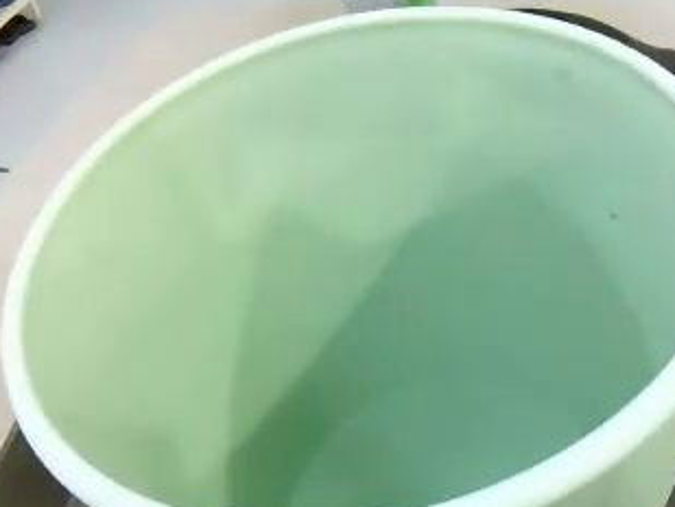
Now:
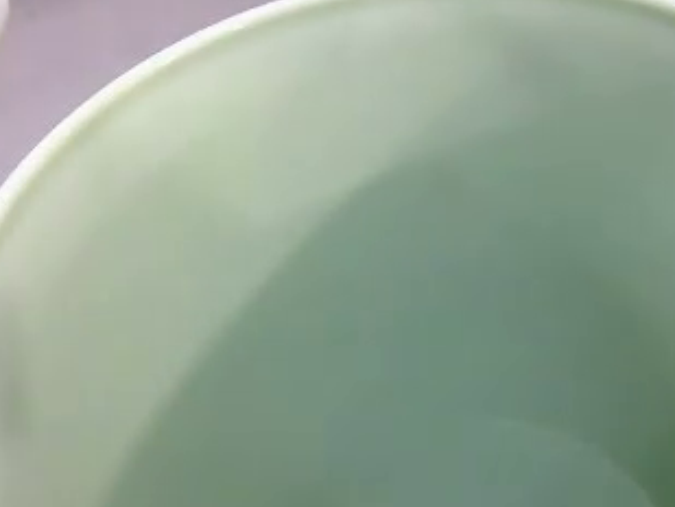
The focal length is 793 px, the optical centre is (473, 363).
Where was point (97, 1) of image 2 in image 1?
[144, 8]
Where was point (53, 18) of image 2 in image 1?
[103, 33]
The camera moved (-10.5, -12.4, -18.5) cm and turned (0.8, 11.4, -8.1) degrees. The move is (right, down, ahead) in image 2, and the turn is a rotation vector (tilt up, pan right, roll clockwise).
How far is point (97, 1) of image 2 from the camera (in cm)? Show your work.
In image 1: (144, 8)
Lens distortion: too large to triangulate
Estimated depth ≈ 242.2 cm
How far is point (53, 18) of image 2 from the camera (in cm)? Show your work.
In image 1: (103, 33)
Lens distortion: too large to triangulate
Estimated depth ≈ 233.2 cm
